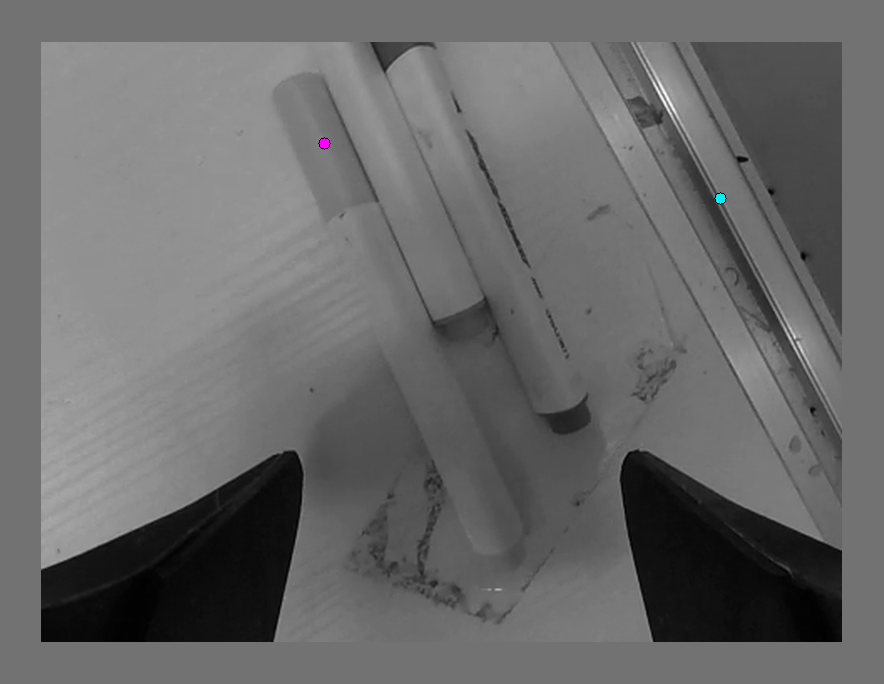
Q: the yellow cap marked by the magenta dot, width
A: 13 mm
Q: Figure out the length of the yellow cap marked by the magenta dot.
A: 31 mm
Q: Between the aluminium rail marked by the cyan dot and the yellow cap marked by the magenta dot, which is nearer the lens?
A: the yellow cap
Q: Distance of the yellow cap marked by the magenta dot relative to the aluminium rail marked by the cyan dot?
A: 103 mm
